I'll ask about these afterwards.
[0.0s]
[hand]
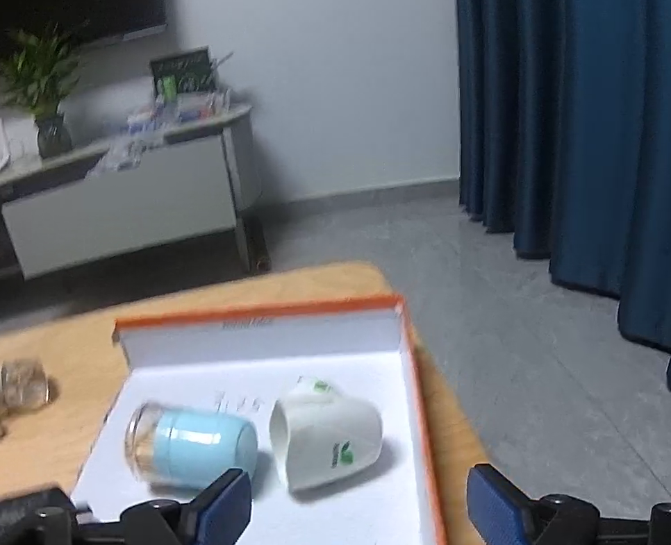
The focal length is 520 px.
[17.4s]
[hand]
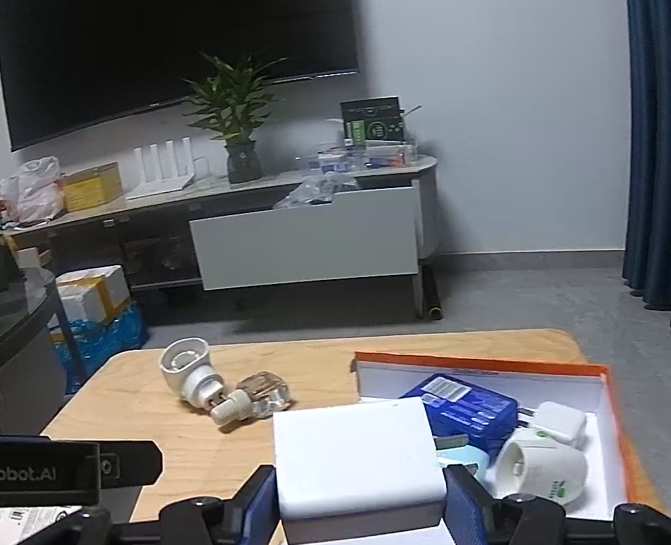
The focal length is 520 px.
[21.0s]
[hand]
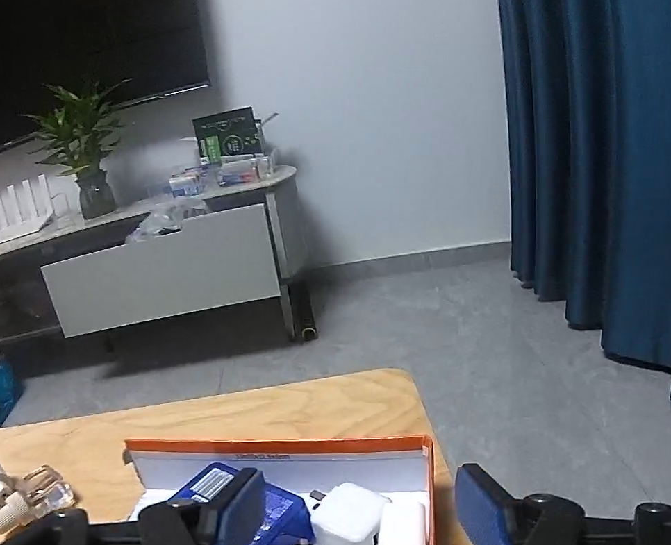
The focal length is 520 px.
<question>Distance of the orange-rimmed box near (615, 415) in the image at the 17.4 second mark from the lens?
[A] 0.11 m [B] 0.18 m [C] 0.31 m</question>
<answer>C</answer>
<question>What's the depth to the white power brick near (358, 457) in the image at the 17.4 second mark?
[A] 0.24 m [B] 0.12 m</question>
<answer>B</answer>
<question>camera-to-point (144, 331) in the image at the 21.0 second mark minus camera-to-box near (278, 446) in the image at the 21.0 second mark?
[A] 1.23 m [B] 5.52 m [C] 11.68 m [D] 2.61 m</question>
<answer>A</answer>
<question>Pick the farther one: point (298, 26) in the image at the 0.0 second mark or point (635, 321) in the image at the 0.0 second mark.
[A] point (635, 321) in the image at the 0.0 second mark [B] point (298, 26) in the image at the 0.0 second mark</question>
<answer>B</answer>
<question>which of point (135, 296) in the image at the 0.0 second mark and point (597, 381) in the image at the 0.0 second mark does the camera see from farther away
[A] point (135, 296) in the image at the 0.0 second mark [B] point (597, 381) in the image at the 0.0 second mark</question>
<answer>A</answer>
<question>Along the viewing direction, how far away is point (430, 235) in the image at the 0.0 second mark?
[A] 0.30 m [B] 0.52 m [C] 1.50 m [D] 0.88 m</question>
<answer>C</answer>
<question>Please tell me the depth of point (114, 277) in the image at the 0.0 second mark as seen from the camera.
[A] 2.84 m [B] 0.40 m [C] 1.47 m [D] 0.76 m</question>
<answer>C</answer>
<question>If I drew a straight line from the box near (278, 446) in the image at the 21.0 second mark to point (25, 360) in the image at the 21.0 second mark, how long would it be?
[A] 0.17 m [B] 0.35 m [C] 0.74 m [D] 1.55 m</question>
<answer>D</answer>
